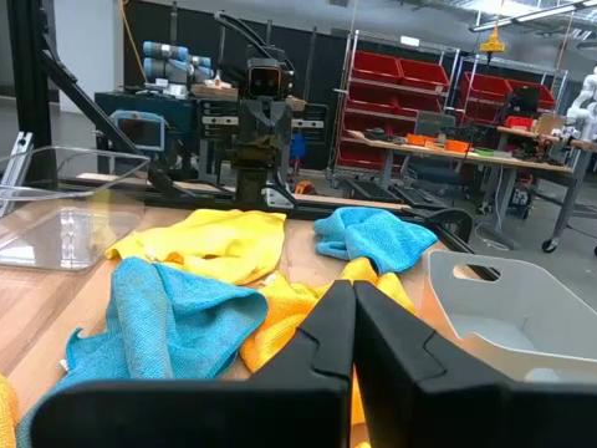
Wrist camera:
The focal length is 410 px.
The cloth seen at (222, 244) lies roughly 0.414 metres from the fingertips.
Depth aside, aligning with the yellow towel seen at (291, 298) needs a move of 0.035 metres to the left and 0.147 metres down.
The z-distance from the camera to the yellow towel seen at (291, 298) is 0.393 metres.
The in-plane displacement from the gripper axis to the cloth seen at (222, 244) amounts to 0.129 metres to the left and 0.142 metres down.
